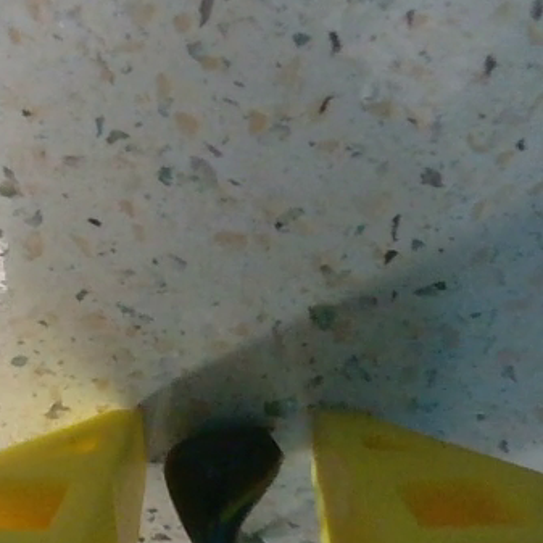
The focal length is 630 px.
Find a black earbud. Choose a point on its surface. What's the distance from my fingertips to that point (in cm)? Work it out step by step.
Where the fingertips would meet: at (226, 437), depth ≈ 9.3 cm
Black earbud: at (218, 479), depth ≈ 8.2 cm
Ahead = object depth - fingertip depth = 8.2 - 9.3 = -1.1 cm
Right of the fingertips ≈ -0.1 cm
Down from the fingertips ≈ 0.2 cm
Distance = √(ahead² + right² + down²) = √((-1.1)² + (-0.1)² + 0.2²) = 1.1 cm
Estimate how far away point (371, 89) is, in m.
0.07
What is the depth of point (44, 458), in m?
0.07
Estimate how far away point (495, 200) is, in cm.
7.6
